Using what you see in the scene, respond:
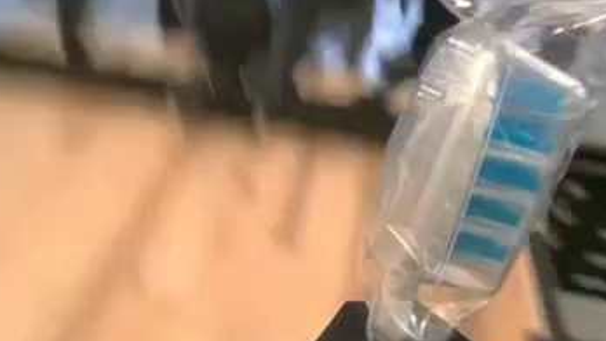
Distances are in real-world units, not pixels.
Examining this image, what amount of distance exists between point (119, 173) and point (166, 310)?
0.664 ft

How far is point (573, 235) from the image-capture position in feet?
2.420

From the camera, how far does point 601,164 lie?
2.320ft

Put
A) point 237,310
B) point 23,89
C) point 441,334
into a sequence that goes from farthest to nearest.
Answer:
point 23,89
point 237,310
point 441,334

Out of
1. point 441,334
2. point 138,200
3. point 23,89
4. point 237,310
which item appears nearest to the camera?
point 441,334

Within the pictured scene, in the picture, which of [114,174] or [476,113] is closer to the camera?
[476,113]

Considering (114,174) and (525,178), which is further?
(114,174)

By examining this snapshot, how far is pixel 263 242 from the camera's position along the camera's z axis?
1.783 feet

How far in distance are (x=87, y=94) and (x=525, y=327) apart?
1.910 ft

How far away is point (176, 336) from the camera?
17.38 inches

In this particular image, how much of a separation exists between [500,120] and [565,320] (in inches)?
19.14

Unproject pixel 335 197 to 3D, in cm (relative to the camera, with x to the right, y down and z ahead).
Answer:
(3.6, 3.0, 61.9)

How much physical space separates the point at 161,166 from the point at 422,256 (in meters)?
0.567

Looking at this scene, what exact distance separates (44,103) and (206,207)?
277mm

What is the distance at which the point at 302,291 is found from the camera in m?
0.495

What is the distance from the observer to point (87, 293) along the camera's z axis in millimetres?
469

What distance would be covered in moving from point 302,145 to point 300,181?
0.077 meters

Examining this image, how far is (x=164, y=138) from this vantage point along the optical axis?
0.677 meters

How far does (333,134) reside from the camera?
0.726 m

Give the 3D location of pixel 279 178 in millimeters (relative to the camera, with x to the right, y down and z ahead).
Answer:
(-25, 10, 636)

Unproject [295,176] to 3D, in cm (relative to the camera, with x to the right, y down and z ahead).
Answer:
(-0.8, 0.8, 64.3)

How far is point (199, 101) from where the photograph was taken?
0.753 m

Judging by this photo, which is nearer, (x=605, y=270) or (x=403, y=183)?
(x=403, y=183)
